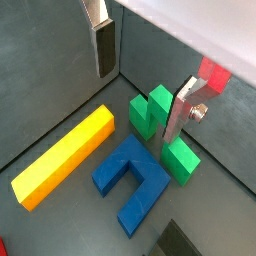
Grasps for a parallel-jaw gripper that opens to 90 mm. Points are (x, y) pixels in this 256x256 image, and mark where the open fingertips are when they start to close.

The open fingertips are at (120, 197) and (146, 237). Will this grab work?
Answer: Yes

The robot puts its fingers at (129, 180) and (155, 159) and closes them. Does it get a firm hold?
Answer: No

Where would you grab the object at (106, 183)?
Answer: [[113, 148], [128, 181]]

